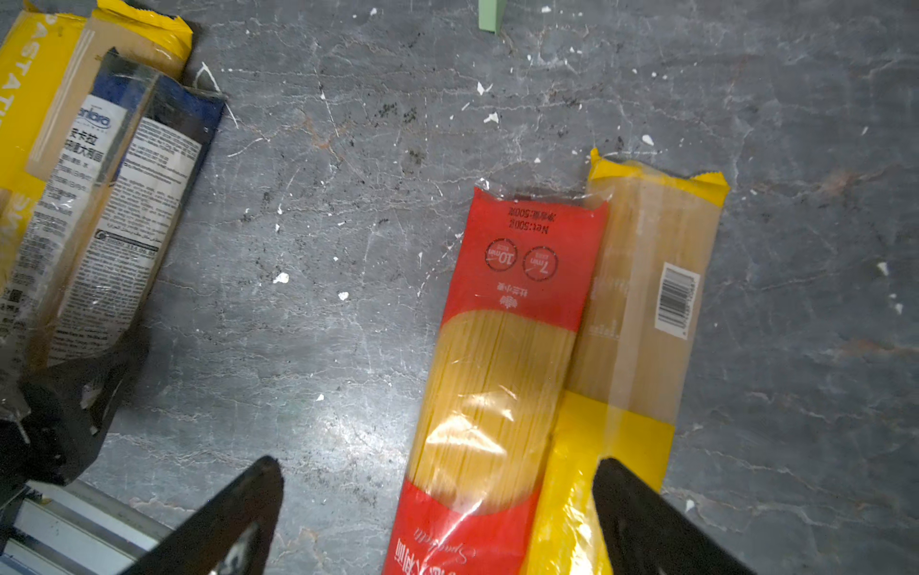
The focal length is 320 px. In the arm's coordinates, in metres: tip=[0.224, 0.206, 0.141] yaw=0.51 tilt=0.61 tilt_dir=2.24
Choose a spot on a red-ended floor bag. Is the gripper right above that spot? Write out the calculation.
Red-ended floor bag: at (503, 373)
Where the gripper would land: (463, 402)
Error right in the image ~ 0.024 m
Error up in the image ~ 0.016 m
Image right, in the arm's axes = (cos(yaw), sin(yaw)) = (cos(0.51), sin(0.51)) = (0.873, 0.488)
Image up, in the arm's axes = (-sin(yaw), cos(yaw)) = (-0.488, 0.873)
Move = error right * image right + error up * image up = 0.024 * (0.873, 0.488) + 0.016 * (-0.488, 0.873) = (0.013, 0.026) m
New position = tip + move = (0.224, 0.206) + (0.013, 0.026) = (0.237, 0.232) m
Length of the move = sqrt(0.013**2 + 0.026**2) = 0.029 m
Lined up (within 0.02 m)? 0.029 >= 0.02, so no
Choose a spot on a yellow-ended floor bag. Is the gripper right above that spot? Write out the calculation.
Yellow-ended floor bag: at (642, 318)
Where the gripper would land: (463, 402)
Error right in the image ~ 0.102 m
Error up in the image ~ 0.047 m
Image right, in the arm's axes = (cos(yaw), sin(yaw)) = (cos(0.51), sin(0.51)) = (0.873, 0.488)
Image up, in the arm's axes = (-sin(yaw), cos(yaw)) = (-0.488, 0.873)
Move = error right * image right + error up * image up = 0.102 * (0.873, 0.488) + 0.047 * (-0.488, 0.873) = (0.066, 0.091) m
New position = tip + move = (0.224, 0.206) + (0.066, 0.091) = (0.290, 0.297) m
Length of the move = sqrt(0.066**2 + 0.091**2) = 0.112 m
Lined up (within 0.02 m)? 0.112 >= 0.02, so no
